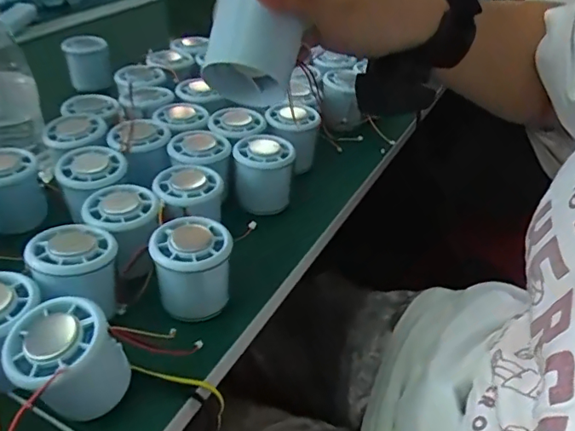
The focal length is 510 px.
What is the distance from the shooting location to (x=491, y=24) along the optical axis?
1.311 ft

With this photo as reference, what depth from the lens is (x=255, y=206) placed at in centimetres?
48.1

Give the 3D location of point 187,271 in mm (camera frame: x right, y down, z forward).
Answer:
(-66, 37, 340)

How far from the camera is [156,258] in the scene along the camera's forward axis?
352 mm

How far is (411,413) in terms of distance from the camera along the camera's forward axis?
1.439 ft

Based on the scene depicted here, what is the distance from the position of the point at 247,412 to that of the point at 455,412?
0.227 metres

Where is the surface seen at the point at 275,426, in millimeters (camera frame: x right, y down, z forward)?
(-12, 213, 510)

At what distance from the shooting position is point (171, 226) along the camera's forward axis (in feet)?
1.214

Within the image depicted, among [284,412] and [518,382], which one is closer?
[518,382]

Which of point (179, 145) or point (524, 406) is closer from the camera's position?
point (524, 406)

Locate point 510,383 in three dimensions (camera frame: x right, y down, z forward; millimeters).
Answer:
(138, 104, 314)

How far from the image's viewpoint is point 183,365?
0.338 m

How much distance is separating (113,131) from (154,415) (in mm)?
277

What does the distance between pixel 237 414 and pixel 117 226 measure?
25.5 centimetres

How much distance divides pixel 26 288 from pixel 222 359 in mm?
135

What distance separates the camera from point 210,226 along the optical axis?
378 millimetres

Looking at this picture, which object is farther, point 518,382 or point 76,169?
point 76,169

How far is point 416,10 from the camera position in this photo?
12.77 inches

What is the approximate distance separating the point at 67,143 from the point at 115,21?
70.6 centimetres

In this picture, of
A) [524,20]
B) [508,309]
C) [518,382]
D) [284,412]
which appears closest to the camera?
[518,382]

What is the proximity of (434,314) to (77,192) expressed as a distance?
1.204 feet

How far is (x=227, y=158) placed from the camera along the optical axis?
18.13 inches

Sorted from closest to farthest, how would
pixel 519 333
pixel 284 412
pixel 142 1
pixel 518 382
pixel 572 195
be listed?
1. pixel 572 195
2. pixel 518 382
3. pixel 519 333
4. pixel 284 412
5. pixel 142 1
